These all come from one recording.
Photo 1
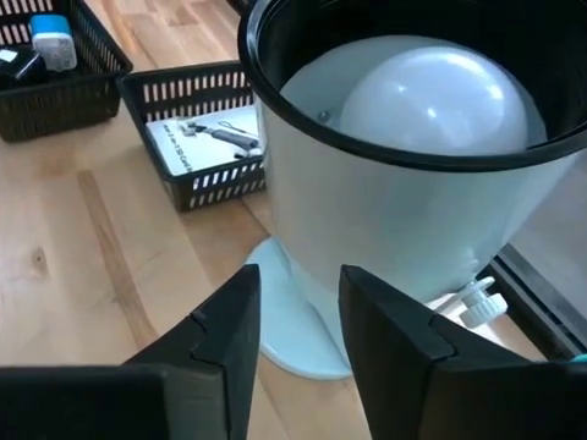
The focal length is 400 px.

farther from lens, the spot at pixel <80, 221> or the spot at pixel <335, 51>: the spot at pixel <80, 221>
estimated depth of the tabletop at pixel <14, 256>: 235 millimeters
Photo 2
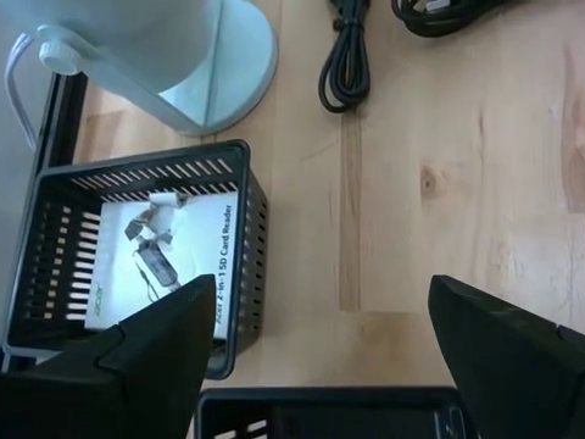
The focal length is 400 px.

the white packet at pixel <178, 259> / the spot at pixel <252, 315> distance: 60 millimeters
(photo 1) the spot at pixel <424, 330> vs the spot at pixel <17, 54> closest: the spot at pixel <424, 330>
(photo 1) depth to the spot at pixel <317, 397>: 225 millimeters
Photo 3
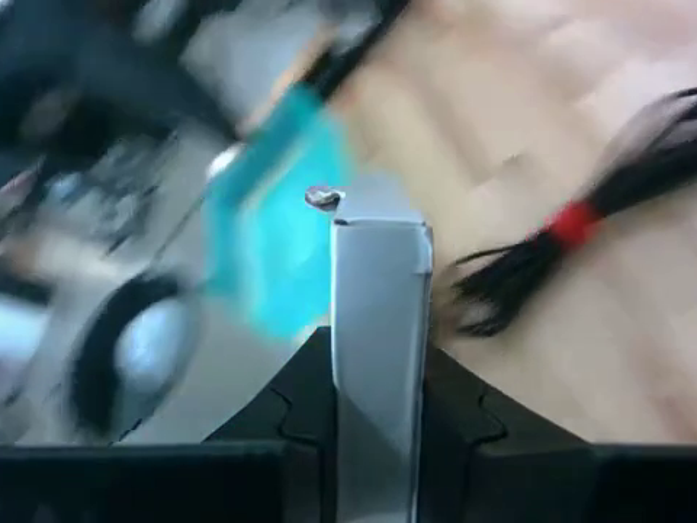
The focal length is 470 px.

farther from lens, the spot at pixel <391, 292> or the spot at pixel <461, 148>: the spot at pixel <461, 148>
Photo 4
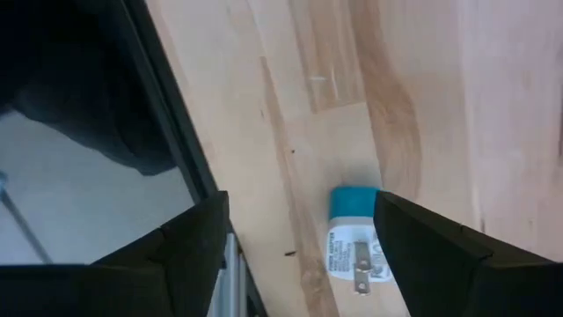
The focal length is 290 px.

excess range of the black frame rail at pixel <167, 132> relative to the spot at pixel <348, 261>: 30 millimeters
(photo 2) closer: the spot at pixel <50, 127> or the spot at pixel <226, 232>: the spot at pixel <226, 232>
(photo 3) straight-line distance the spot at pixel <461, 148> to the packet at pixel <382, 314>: 345 millimeters
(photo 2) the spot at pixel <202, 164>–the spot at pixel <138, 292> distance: 90 millimeters
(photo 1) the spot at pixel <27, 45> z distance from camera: 353 millimeters
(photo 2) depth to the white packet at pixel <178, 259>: 232 millimeters
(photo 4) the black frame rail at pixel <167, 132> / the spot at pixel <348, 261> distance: 124 millimeters
